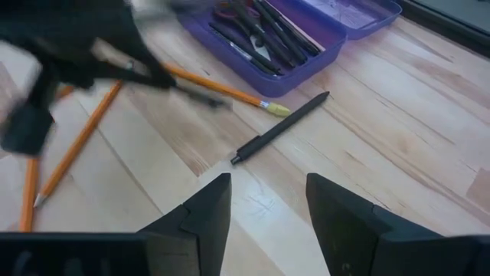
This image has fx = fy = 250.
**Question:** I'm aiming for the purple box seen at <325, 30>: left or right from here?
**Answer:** right

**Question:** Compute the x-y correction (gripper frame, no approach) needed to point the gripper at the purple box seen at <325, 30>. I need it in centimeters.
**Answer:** right by 9 / up by 8

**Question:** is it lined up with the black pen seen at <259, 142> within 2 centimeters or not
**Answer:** no

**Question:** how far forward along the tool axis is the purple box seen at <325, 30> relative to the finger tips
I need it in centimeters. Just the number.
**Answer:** 26

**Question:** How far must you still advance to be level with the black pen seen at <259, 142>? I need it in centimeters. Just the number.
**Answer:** 14

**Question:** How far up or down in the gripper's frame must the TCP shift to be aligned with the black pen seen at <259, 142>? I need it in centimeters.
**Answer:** down by 4

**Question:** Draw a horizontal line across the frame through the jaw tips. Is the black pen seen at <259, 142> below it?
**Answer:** no

